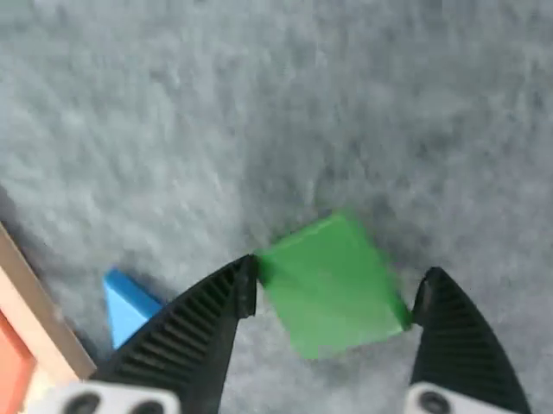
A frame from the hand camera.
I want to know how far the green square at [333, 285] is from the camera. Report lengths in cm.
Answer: 12.0 cm
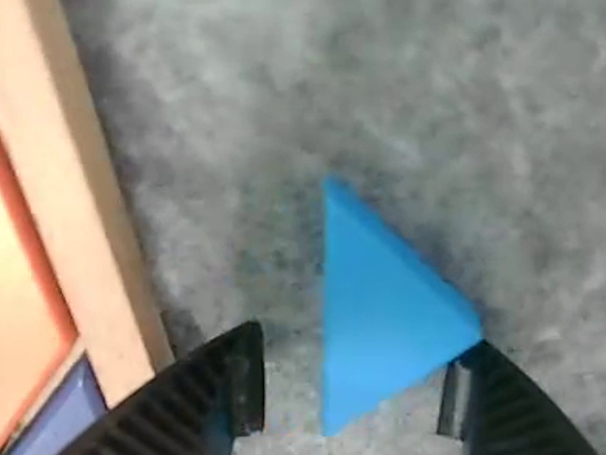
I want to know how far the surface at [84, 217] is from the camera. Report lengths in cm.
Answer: 10.0 cm
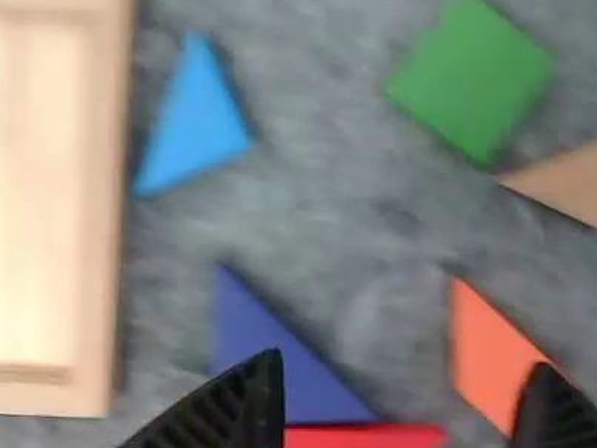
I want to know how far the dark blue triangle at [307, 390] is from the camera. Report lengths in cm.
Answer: 19.8 cm
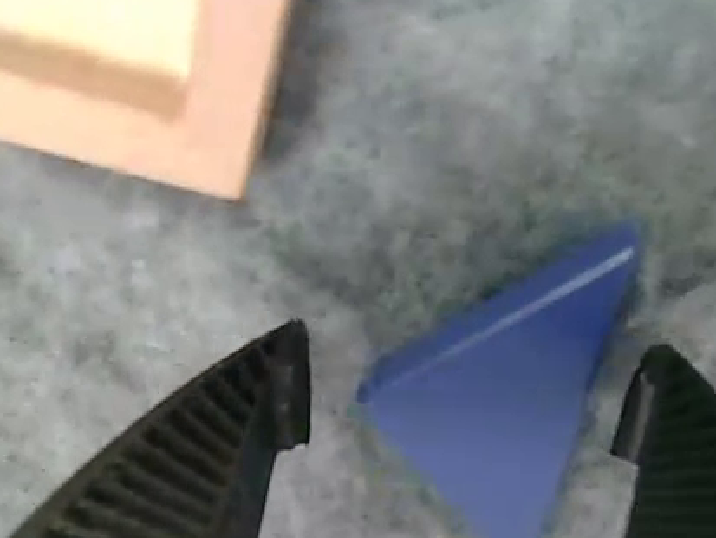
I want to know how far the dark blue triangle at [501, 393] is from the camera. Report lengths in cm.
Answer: 12.8 cm
